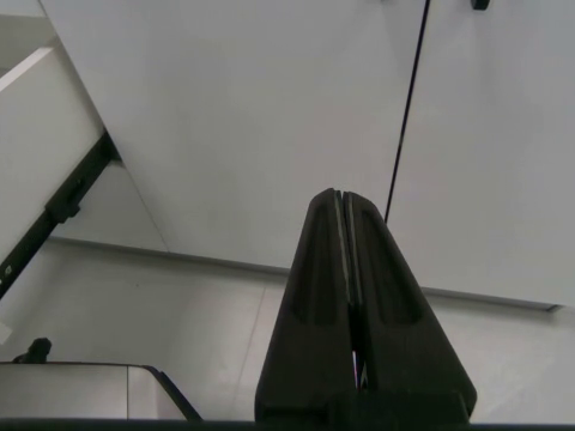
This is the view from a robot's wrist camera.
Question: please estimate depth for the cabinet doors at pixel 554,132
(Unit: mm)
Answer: 413mm

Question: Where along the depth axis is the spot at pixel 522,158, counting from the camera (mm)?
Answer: 449mm

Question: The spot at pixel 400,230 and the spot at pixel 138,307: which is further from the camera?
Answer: The spot at pixel 138,307

